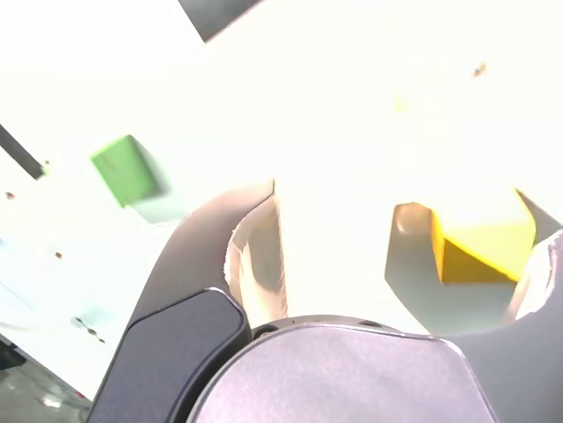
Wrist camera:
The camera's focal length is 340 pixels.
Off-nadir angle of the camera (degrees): 36
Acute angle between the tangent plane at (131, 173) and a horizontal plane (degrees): 90
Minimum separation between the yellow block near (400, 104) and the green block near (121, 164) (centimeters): 16.2
